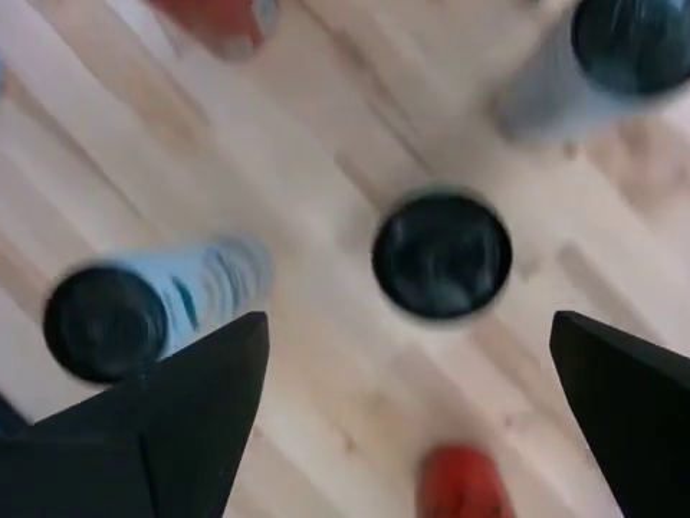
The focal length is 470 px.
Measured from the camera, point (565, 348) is 0.10 meters away.
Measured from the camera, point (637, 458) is 0.08 meters away.
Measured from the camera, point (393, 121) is 0.32 meters away.
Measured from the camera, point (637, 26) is 0.16 meters away.
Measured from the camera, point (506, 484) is 0.35 meters away.
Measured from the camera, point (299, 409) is 0.36 meters away.
